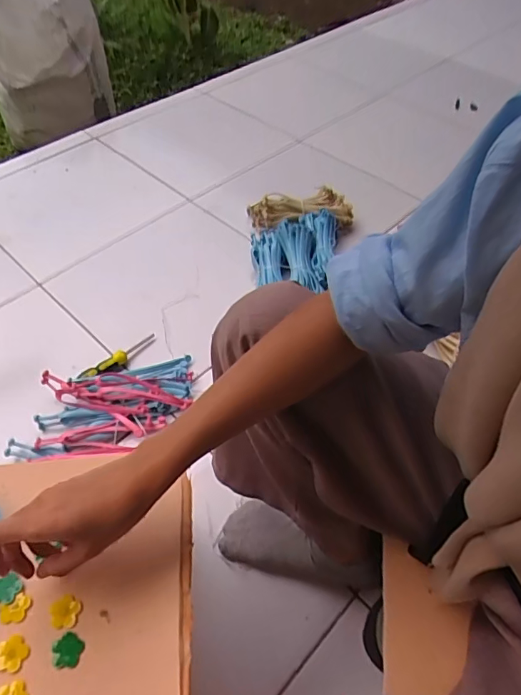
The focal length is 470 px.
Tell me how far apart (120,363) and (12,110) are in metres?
1.046

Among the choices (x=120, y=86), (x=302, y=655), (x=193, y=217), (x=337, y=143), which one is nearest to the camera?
(x=302, y=655)

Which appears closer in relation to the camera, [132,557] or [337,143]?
[132,557]

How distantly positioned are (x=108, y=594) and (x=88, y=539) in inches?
2.98

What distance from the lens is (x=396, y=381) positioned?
426 millimetres

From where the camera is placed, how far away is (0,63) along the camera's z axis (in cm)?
132.8

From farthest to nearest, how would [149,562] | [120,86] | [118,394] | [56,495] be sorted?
[120,86] → [118,394] → [149,562] → [56,495]

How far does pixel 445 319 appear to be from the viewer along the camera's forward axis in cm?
31.2

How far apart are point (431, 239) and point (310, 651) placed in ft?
1.726

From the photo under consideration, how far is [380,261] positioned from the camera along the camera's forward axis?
31.7cm

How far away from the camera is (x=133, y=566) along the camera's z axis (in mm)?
399

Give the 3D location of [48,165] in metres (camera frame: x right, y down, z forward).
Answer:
(-0.501, -0.429, 1.108)

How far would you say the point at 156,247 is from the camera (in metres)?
0.975

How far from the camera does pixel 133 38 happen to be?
1.823 meters

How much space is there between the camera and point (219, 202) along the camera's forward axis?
3.630 ft

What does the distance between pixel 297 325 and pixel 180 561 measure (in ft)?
0.736

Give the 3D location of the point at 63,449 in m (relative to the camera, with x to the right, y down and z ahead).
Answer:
(-0.293, 0.152, 0.699)

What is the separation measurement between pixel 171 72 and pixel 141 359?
58.35 inches

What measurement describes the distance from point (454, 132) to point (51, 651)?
1.576 metres

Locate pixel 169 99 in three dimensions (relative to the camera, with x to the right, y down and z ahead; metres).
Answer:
(-0.256, -0.699, 1.323)

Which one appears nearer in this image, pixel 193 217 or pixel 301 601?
pixel 301 601

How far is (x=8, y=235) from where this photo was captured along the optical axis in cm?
99.8

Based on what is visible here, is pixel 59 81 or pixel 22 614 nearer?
pixel 22 614
